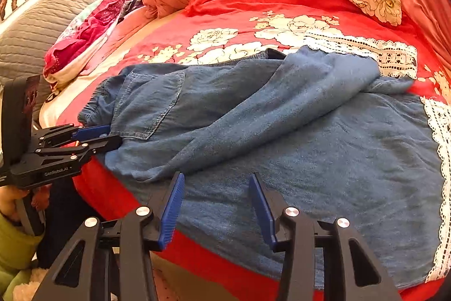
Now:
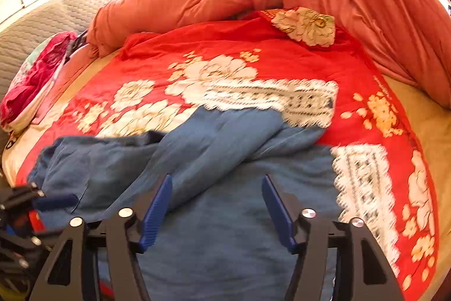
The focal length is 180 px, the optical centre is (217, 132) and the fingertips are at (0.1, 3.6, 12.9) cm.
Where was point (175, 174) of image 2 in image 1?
[304, 90]
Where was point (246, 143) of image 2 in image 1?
[362, 75]
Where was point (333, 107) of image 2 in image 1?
[416, 65]
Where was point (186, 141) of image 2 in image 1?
[308, 64]
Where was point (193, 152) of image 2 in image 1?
[316, 75]
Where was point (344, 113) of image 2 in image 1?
[419, 77]
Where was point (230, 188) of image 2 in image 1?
[353, 111]
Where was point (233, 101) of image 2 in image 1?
[332, 47]
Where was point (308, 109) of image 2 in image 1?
[398, 64]
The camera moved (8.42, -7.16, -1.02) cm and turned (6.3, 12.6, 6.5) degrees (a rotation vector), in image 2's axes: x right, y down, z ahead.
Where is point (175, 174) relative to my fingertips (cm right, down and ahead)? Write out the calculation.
In image 1: (304, 90)
Lens distortion: too large to triangulate
Depth by eye ~ 17.9 cm
Right of the camera ~ -4.3 cm
Down from the camera ~ 4.3 cm
From the fingertips = (right, down, depth) - fingertips = (-4.3, 4.3, 17.9) - (0.1, 3.6, 12.9) = (-4.4, 0.7, 5.0) cm
Between the fingers? no
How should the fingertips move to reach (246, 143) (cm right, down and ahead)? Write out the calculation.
In image 1: (362, 75)
Lens distortion: too large to triangulate
Depth by eye ~ 18.7 cm
Right of the camera = (x - centre x) * depth / focal length = (246 - 217) * 18.7 / 180 = 3.0 cm
Down from the camera = (y - centre y) * depth / focal length = (143 - 132) * 18.7 / 180 = 1.1 cm
From the fingertips = (right, down, depth) - fingertips = (3.0, 1.1, 18.7) - (0.1, 3.6, 12.9) = (2.9, -2.5, 5.8) cm
Between the fingers? no
